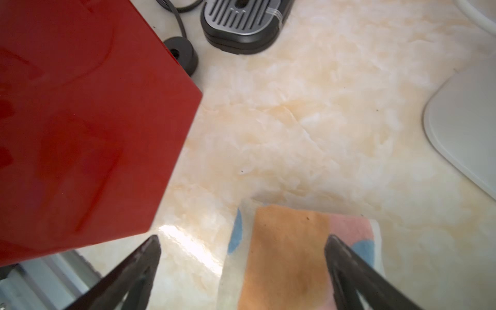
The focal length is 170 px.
Which way should you move, and how far in each direction, so you point directly at the cloth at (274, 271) in centimeters? Reply in plain English.
Answer:
Needs 2.5 centimeters right and 5.3 centimeters down to point at the cloth.
Relative to the claw's center line in the wrist camera, how far up or down is the red machine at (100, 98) in centimeters? Reply in plain English.
Answer:
A correction of 6.3 centimeters up.
How far does the cloth lie from the point of view of this shot in centimeters? Reply in plain English.
Answer:
13.5 centimeters.
how far in front of the tool tip is the red machine, along the approach
Give it in centimeters. Reply in plain English.
Answer:
Something like 6.1 centimeters.
How far across, left or right, is the red machine from the jaws in centimeters? Reply in plain English.
Answer:
For the red machine: 10.1 centimeters left.
